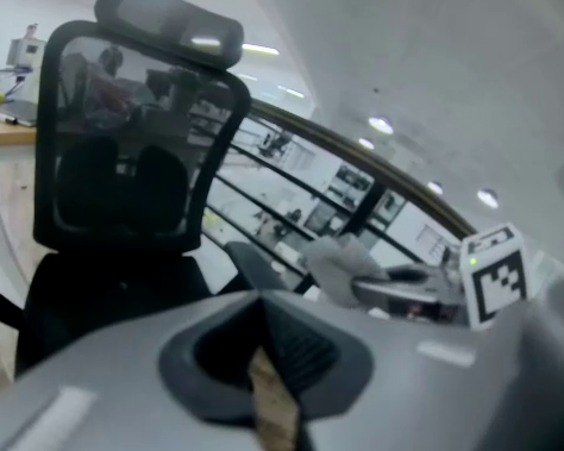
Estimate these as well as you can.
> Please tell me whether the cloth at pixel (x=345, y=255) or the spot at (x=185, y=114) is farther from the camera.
the spot at (x=185, y=114)
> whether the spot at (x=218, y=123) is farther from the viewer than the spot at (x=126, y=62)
yes
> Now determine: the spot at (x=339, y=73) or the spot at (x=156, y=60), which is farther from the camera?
the spot at (x=339, y=73)
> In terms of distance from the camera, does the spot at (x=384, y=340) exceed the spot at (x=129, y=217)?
no
